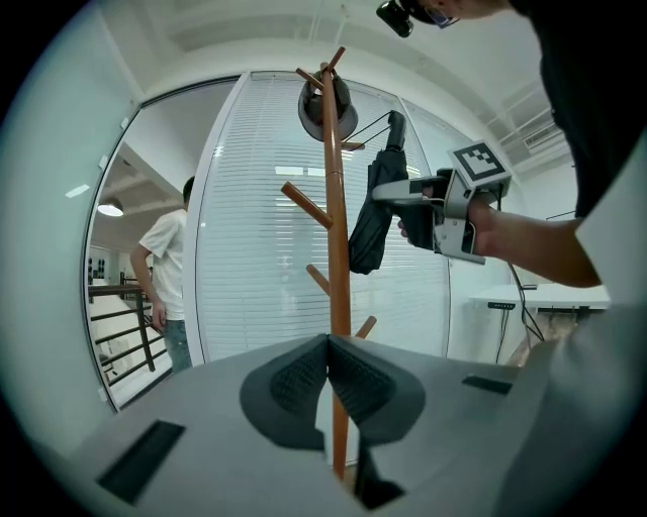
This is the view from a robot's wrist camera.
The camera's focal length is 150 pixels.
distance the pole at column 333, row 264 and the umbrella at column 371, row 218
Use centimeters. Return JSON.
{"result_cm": 9.7}
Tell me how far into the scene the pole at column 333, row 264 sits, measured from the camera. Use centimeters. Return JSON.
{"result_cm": 23.2}
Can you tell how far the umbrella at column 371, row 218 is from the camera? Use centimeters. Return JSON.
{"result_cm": 23.7}
